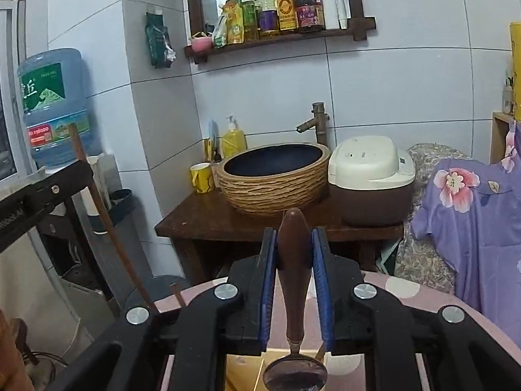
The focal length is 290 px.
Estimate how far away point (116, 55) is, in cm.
79.5
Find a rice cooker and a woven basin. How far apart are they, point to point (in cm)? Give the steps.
Rice cooker: at (370, 175), depth ≈ 68.5 cm
Woven basin: at (268, 179), depth ≈ 80.2 cm
Gap in the image plane ≈ 25.5 cm
Depth gap = 80.2 - 68.5 = 11.7 cm
Distance = √(gap in the image plane² + depth gap²) = √(25.5² + 11.7²) = 28.1 cm
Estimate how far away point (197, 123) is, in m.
1.240
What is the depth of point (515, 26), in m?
0.715
